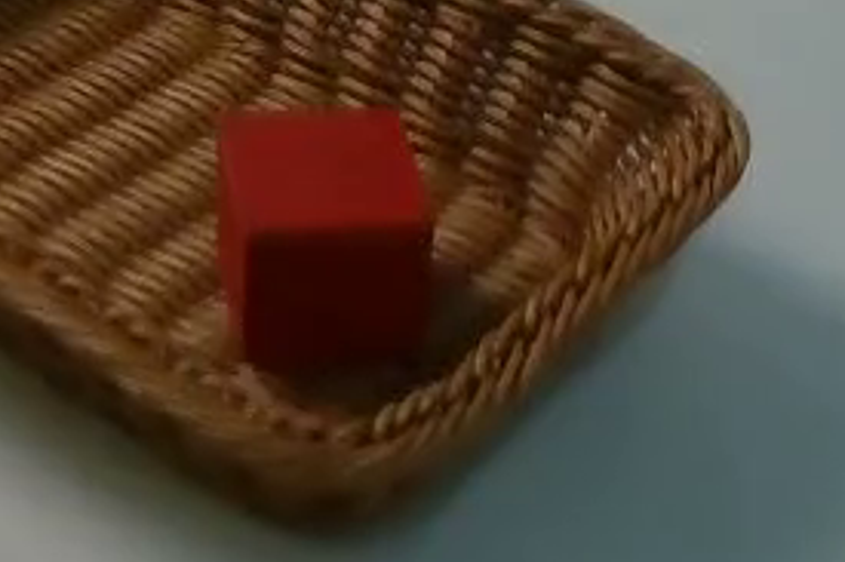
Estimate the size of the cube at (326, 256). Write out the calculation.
True size ≈ 7.4 cm
Endpoints: (320, 108), (331, 375)
Size in pixels = sqrt((331 - 320)^2 + (375 - 108)^2) = 267 px
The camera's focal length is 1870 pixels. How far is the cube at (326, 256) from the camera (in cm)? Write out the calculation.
Depth = focal length * true size / size in pixels = 1870 * 7.4 / 267 = 51.8 cm
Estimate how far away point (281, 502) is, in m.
0.496
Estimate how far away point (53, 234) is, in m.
0.550
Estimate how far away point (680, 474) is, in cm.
53.5
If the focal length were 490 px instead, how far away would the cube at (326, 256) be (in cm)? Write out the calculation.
Depth = focal length * true size / size in pixels = 490 * 7.4 / 267 = 13.6 cm
